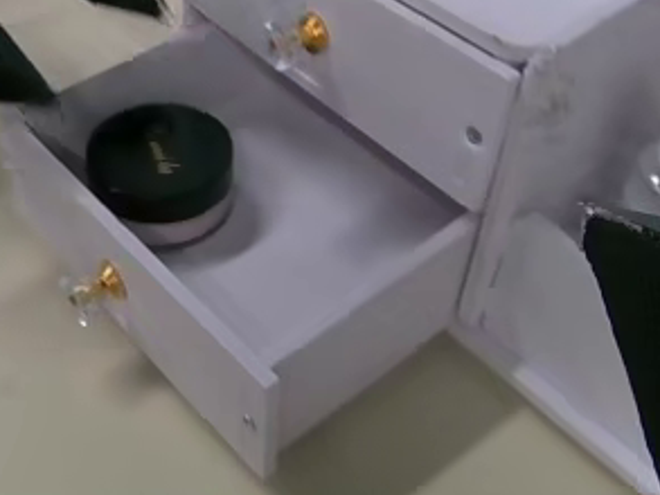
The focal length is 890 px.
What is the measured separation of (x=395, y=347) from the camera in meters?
0.298

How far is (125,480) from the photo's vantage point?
0.275 metres

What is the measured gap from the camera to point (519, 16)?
9.84 inches

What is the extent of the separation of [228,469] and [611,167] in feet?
0.519

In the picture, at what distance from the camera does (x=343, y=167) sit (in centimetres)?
36.2

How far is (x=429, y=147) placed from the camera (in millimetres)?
279

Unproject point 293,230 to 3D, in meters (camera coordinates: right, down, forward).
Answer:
(-0.014, -0.007, 0.341)

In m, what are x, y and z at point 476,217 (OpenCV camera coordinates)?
(0.045, -0.010, 0.287)

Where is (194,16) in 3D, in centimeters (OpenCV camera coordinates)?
(-5.5, -9.4, 35.2)

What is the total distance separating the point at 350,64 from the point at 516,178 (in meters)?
0.064

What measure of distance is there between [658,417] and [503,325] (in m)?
0.218

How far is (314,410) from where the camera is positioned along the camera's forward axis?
0.279 meters

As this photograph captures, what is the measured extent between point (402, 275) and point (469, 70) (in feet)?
0.207

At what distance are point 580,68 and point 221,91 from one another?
15.9cm

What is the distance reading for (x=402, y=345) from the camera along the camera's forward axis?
300mm

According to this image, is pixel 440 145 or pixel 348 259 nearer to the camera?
pixel 440 145

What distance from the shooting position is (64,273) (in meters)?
0.329

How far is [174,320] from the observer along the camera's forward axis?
26.8cm

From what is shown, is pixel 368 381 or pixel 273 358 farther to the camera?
pixel 368 381

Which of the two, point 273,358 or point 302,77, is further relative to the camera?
point 302,77

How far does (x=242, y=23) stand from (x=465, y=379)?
0.149m
